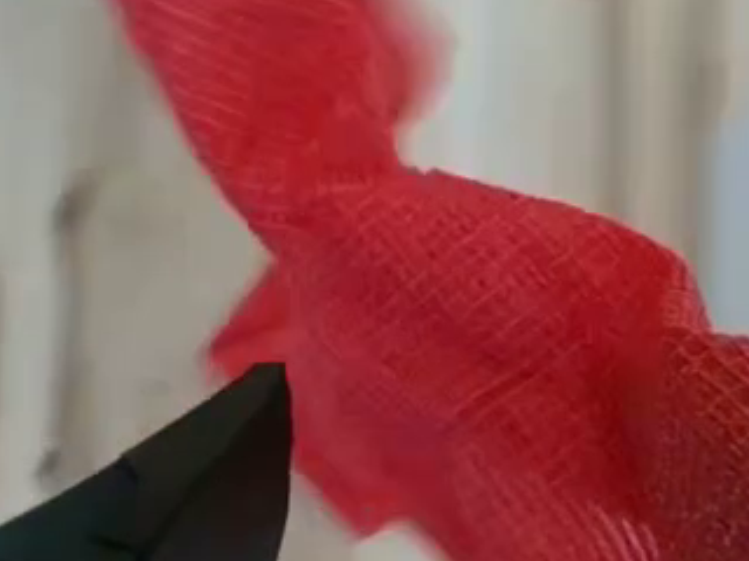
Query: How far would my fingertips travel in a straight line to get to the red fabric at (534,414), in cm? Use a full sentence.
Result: From the end effector fingertips to the red fabric at (534,414) it is 1.0 cm.
